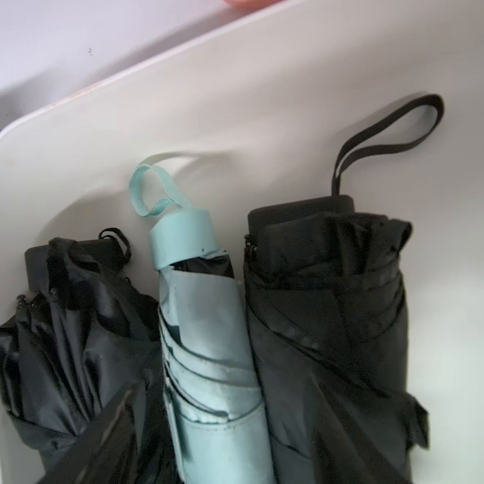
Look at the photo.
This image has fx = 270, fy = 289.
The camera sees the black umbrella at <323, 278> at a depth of 10 centimeters.
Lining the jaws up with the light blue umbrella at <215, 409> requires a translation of 0 centimeters to the left and 3 centimeters down.
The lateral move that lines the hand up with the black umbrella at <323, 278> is 4 centimeters to the right.
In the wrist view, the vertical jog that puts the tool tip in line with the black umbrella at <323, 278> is 3 centimeters up.
